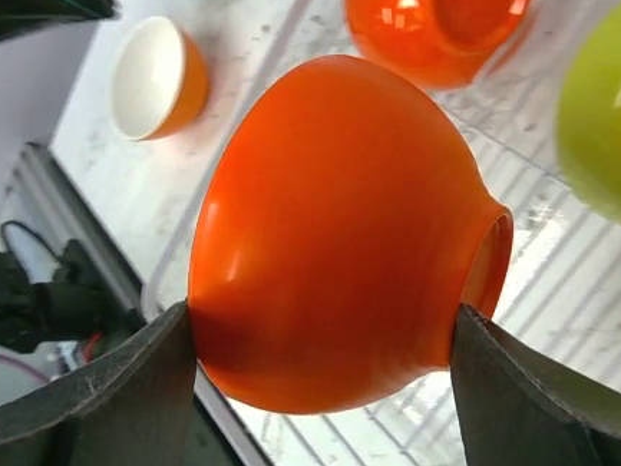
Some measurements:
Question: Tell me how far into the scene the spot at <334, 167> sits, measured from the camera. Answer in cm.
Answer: 13.0

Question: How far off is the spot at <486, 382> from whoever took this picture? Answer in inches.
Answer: 4.3

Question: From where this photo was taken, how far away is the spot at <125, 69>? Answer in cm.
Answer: 56.2

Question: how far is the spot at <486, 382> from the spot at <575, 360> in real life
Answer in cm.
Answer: 23.5

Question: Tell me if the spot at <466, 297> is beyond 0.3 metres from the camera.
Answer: No.

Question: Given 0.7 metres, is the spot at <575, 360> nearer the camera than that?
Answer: Yes.

